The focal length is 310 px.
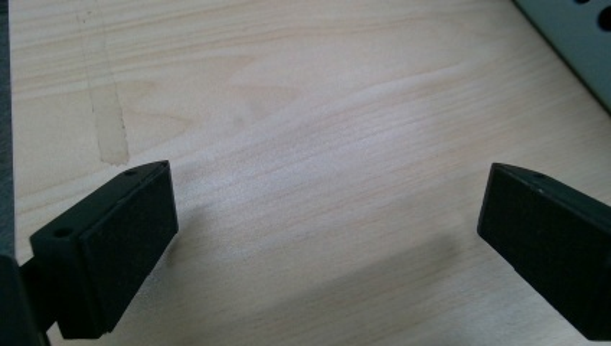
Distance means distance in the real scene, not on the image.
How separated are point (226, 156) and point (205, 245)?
0.03 meters

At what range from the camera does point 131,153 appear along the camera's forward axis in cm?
10.9

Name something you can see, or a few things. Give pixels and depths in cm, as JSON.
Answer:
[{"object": "basket", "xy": [575, 36], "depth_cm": 12.7}]

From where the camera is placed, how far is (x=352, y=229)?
104 mm

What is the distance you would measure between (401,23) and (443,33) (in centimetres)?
1.9

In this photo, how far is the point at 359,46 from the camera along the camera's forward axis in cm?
13.4

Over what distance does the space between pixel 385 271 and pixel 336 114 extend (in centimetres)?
5.9

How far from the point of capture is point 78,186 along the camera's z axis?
104 millimetres

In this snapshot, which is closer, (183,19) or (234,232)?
(234,232)

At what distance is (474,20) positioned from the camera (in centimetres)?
14.4

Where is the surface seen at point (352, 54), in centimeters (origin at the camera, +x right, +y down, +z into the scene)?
(2.0, -5.0, 13.2)

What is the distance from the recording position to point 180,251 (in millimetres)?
98

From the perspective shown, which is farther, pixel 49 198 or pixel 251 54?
pixel 251 54

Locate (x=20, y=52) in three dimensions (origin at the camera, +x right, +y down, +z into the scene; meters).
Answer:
(-0.112, -0.047, 0.122)

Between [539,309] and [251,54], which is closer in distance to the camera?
[539,309]

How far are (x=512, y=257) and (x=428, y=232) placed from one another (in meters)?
0.03

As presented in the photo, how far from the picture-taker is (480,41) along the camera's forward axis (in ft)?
0.46

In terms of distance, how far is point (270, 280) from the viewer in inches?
3.80
